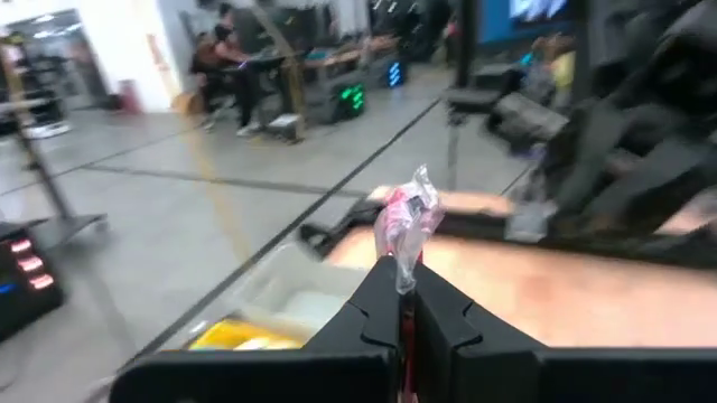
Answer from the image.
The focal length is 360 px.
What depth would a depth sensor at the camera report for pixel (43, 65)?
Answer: Around 4.73 metres.
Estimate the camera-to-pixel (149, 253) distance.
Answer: Around 2.33 metres.
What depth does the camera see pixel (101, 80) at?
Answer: Around 5.43 metres.
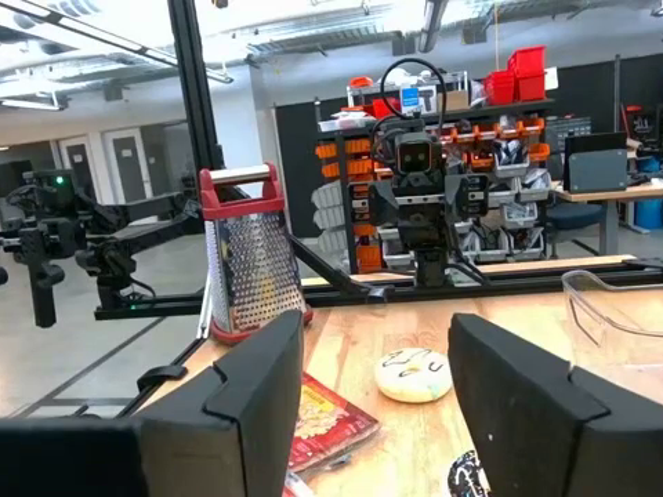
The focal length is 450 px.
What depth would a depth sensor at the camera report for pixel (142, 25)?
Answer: Around 4.03 metres.
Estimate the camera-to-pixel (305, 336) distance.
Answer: Around 0.66 metres.
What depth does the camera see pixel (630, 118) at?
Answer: Around 3.49 metres.
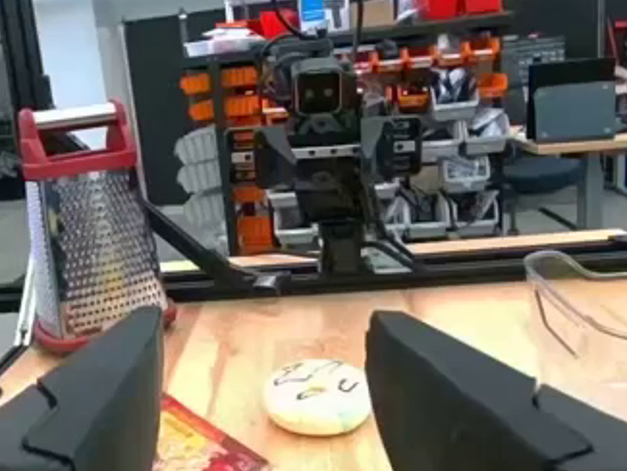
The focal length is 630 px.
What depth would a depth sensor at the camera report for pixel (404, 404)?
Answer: Around 0.09 metres.
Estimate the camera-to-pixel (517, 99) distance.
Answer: Around 2.51 metres.
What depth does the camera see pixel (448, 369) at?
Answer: Around 0.08 metres.
